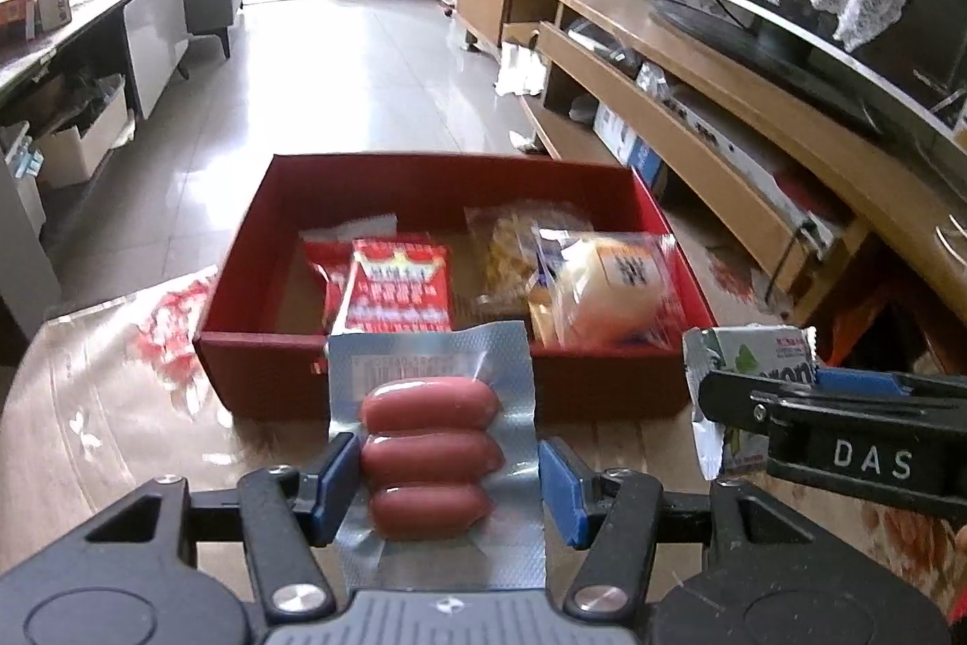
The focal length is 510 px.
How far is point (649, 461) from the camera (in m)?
0.281
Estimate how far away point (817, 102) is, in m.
0.487
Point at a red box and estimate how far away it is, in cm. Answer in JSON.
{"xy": [266, 375], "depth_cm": 24.7}
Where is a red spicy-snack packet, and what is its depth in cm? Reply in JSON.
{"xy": [396, 291], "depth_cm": 25.7}
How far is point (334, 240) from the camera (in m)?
0.337
